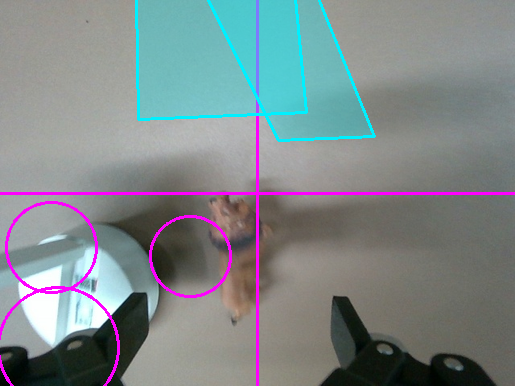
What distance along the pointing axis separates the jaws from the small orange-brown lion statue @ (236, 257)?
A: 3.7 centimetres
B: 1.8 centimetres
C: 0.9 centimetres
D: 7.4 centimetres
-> A: 3.7 centimetres
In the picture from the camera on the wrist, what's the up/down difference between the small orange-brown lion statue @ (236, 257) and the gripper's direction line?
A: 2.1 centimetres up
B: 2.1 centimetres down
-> A: 2.1 centimetres up
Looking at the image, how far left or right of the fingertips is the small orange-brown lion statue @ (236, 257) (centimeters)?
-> 0.5 centimetres to the left
